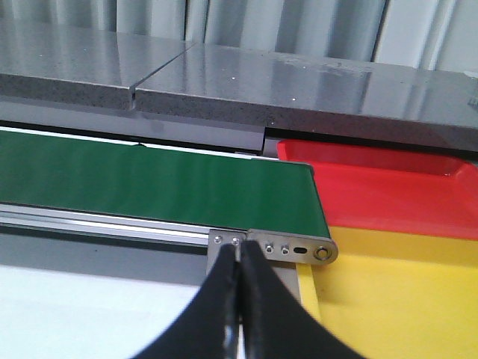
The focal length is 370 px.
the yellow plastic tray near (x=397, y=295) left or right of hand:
right
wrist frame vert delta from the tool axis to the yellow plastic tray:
down by 17cm
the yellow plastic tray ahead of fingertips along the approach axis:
20cm
